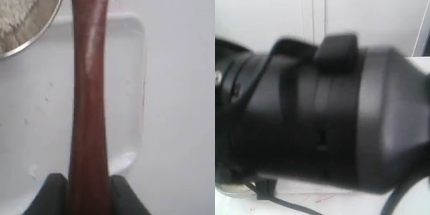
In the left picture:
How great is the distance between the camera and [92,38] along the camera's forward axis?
0.097 m

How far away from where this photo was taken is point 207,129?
1.941 ft

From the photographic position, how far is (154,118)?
1.596 feet

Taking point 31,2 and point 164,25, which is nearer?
point 31,2

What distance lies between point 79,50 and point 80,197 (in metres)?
0.040

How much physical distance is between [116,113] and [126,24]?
10.3 centimetres

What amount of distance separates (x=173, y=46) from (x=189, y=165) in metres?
0.204

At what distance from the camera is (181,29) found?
48.5 cm

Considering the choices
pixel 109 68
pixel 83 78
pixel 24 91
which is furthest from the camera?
pixel 109 68

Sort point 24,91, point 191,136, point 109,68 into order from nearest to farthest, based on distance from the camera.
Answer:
1. point 24,91
2. point 109,68
3. point 191,136

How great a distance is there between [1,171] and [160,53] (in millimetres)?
249

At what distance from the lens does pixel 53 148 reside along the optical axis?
374 mm

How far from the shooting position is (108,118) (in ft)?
1.382

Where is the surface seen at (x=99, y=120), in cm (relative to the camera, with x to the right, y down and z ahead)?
(-0.2, 0.3, 9.6)

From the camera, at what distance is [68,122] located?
382mm

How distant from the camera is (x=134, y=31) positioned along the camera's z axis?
42.3cm

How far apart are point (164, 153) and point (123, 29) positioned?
202 mm

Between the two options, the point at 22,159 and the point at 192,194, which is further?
the point at 192,194

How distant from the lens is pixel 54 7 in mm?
274

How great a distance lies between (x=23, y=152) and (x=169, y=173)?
26.7 cm

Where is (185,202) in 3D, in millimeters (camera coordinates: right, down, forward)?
(128, 156, 594)

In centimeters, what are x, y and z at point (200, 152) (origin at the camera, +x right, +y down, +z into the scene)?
(15.2, 7.5, 59.5)

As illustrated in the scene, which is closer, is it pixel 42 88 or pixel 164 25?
pixel 42 88
